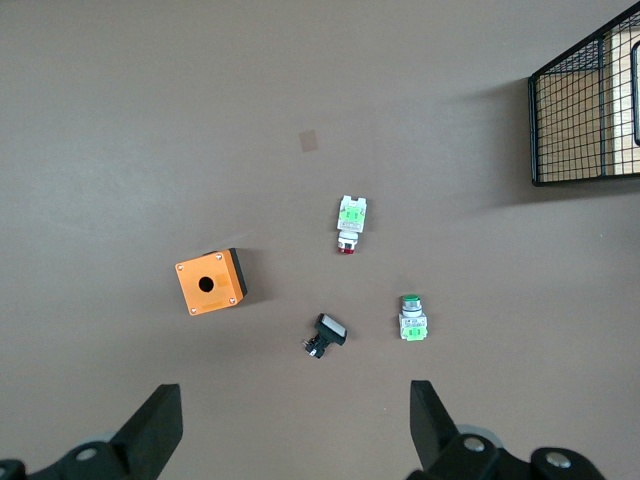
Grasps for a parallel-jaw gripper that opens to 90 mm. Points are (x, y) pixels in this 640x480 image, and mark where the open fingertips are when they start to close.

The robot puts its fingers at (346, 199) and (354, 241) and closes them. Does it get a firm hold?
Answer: No

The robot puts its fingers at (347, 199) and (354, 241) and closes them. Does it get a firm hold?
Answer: No

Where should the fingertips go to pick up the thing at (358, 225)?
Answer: [[331, 221], [368, 227]]

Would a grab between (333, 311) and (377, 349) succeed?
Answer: No

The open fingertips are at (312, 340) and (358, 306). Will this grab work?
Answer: No

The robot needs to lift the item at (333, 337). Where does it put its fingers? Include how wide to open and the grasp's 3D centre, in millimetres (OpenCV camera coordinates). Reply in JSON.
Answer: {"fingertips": [[303, 318], [352, 346]], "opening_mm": 86, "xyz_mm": [7, 135, 594]}

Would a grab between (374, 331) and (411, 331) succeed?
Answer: No

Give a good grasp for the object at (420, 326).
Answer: [[392, 315], [430, 315]]

